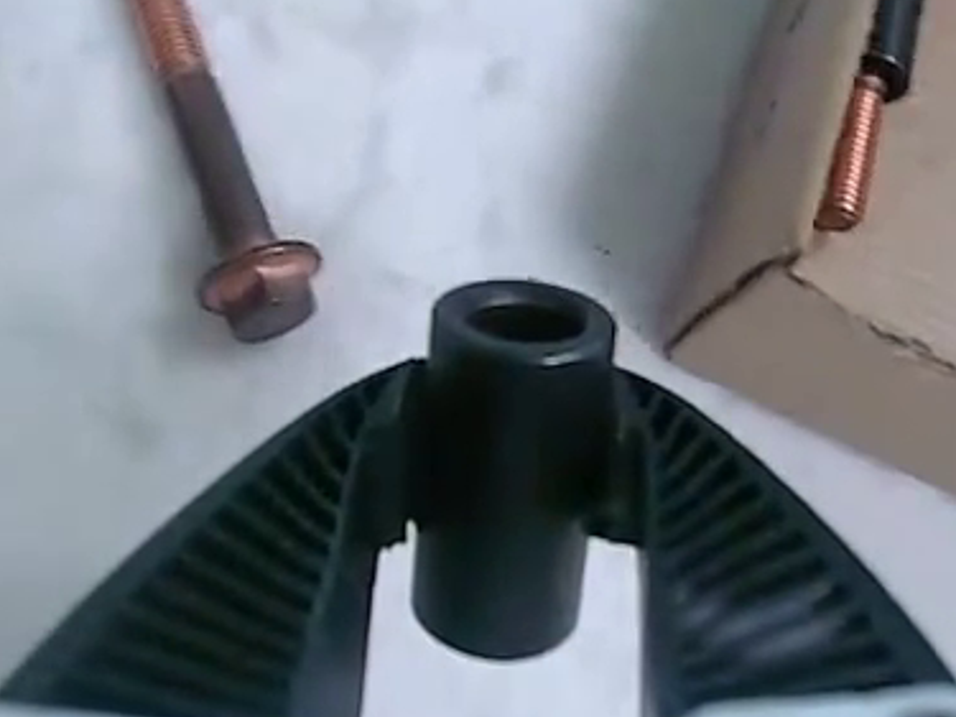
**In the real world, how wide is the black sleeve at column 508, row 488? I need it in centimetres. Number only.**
2.2

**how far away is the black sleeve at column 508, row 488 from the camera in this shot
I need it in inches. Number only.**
4.6

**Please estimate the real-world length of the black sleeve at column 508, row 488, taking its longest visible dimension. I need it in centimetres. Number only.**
4.1

